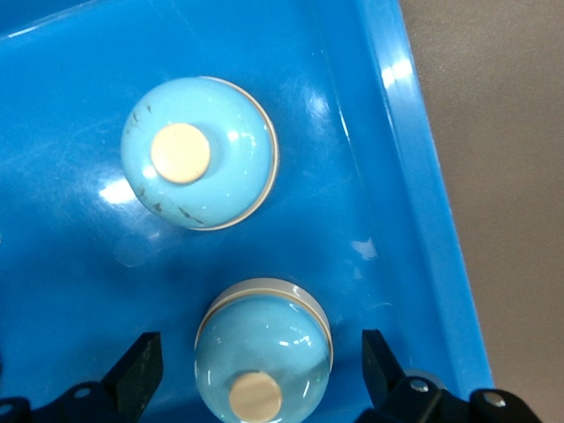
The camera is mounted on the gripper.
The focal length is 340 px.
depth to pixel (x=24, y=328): 17.1 centimetres
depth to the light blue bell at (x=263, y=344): 13.0 centimetres
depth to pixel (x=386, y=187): 14.0 centimetres
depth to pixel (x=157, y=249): 16.4 centimetres
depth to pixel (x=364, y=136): 14.4 centimetres
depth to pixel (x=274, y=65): 15.0 centimetres
